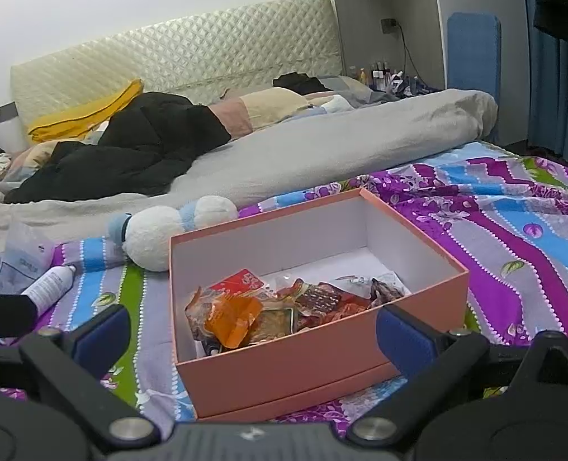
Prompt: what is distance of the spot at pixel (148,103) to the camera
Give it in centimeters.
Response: 118.0 centimeters

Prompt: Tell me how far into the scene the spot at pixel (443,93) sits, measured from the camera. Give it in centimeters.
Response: 120.3 centimeters

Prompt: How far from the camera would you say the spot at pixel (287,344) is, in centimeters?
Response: 40.2 centimeters

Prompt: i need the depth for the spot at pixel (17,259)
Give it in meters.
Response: 0.668 meters

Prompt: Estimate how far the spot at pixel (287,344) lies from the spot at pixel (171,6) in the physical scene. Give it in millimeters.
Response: 2076 millimeters

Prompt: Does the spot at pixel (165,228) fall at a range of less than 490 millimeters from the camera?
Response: nope

